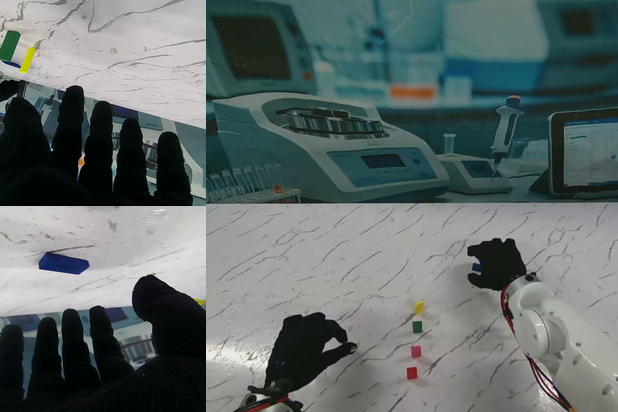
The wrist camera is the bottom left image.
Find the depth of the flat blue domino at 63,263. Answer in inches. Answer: 5.5 inches
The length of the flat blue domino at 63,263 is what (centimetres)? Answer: 4.4 centimetres
